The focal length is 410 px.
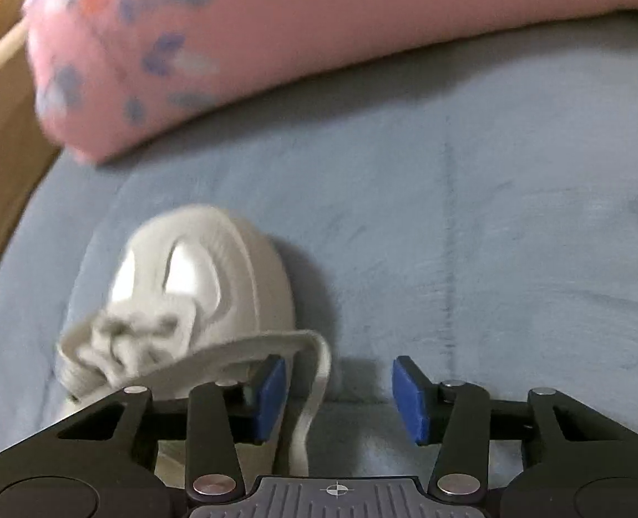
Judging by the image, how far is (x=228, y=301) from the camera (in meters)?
0.147

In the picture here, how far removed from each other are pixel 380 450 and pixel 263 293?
0.082 meters

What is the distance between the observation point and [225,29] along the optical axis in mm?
264

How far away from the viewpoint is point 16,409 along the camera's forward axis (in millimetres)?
238

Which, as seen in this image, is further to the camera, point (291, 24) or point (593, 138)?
point (291, 24)

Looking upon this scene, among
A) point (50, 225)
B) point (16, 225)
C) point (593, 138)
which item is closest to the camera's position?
point (593, 138)

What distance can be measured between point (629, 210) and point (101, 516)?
219mm

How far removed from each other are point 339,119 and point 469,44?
0.400 feet

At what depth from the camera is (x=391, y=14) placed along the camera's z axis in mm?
257

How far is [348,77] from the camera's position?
0.993ft

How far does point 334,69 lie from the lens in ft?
1.014

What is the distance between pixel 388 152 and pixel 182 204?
147mm

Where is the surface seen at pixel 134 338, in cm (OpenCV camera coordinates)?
(-7.1, 3.0, 14.5)

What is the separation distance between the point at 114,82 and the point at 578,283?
13.94 inches

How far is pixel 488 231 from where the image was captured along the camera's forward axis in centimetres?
19.5

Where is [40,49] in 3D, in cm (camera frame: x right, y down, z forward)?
(-25.9, -19.4, 28.0)

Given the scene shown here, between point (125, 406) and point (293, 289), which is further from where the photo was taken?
point (293, 289)

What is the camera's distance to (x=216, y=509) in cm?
5.1

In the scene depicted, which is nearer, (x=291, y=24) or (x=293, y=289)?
(x=293, y=289)

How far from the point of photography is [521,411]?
0.083 meters

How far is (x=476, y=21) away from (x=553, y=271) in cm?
20.3

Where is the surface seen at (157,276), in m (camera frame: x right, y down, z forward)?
(-0.066, 0.007, 0.160)

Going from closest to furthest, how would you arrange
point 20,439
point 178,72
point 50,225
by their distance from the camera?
point 20,439 → point 178,72 → point 50,225
